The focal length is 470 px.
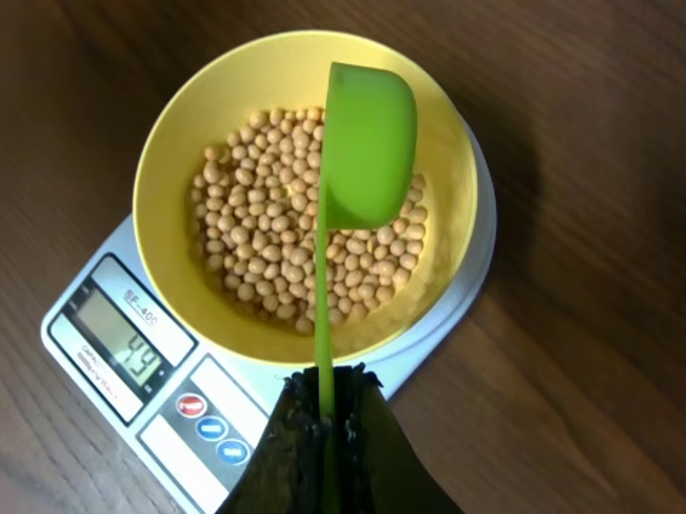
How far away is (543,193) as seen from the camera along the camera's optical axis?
0.236 meters

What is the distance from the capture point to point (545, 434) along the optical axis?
0.217 metres

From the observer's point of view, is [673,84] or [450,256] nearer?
[450,256]

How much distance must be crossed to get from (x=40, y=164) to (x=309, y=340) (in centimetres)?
20.8

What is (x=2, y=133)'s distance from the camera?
270 millimetres

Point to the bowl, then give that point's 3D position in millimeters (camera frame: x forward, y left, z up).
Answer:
[172, 136], at (172, 65, 46)

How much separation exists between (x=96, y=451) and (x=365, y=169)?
0.215 meters

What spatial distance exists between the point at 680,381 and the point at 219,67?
24.1 cm

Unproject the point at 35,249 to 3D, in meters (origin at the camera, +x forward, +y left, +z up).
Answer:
(0.255, 0.177, 0.005)

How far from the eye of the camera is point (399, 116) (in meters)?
0.124

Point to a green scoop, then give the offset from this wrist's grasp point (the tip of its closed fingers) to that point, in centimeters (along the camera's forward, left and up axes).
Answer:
(366, 143), offset (2.6, -1.2, 6.4)

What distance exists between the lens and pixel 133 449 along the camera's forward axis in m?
0.217

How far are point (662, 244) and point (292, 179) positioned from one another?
178 mm

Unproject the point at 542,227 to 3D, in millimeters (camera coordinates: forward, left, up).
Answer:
(234, -98, 14)

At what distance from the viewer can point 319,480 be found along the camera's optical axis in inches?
2.49

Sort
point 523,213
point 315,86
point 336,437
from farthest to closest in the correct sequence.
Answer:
point 523,213, point 315,86, point 336,437

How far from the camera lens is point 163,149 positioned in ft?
0.561

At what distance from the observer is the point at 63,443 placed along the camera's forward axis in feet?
0.772
